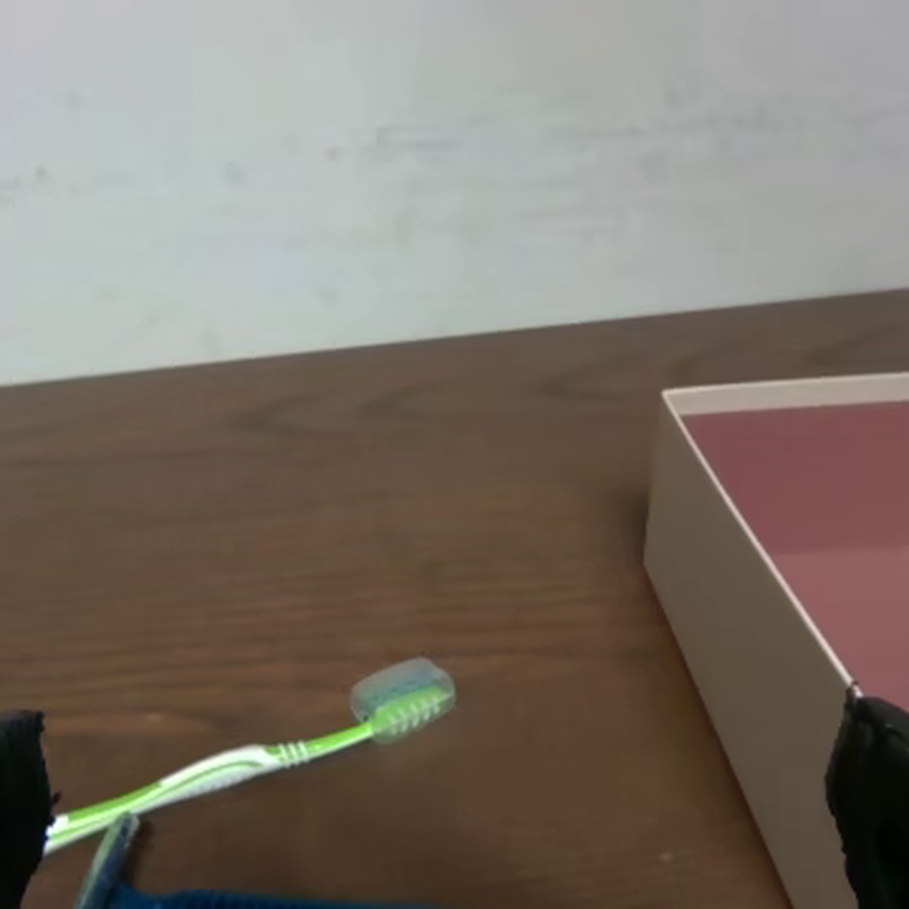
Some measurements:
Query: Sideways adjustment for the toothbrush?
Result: left 0.008 m
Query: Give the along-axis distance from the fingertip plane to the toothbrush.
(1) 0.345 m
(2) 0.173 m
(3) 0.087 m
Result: (2) 0.173 m
